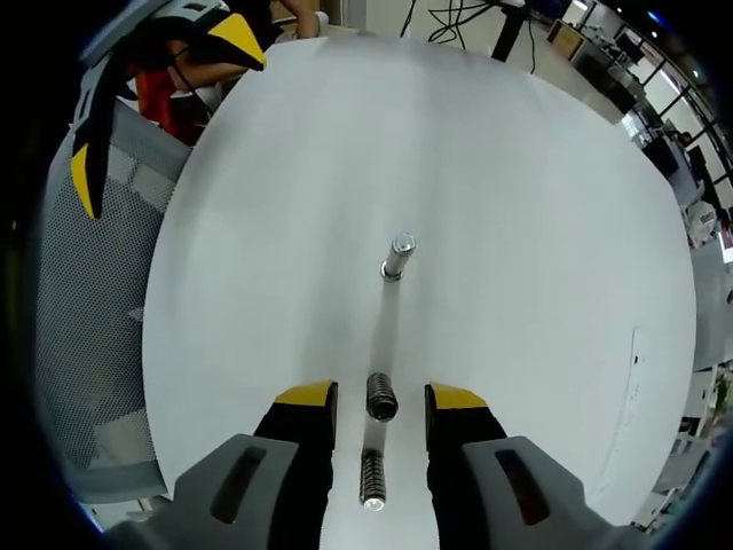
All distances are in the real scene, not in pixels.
Query: need distance point (557, 351) to point (252, 296)
A rough figure will do.
Result: 10 inches
Query: Which is the more faraway one, point (337, 73) or point (252, 296)?
Result: Point (337, 73)
Query: Point (199, 236) — depth? A rough figure will do.
Result: 7 inches
Query: Which has the larger distance to the camera, point (254, 261) or point (323, 78)?
Result: Point (323, 78)
Query: Please give distance of point (254, 261) from point (323, 78). A rough figure will do.
Result: 10 inches
Query: From this vantage point, how far off is point (254, 266)? A rough figure will do.
Result: 7 inches
Query: Report the depth value at point (557, 351). A rough figure will do.
Result: 7 inches
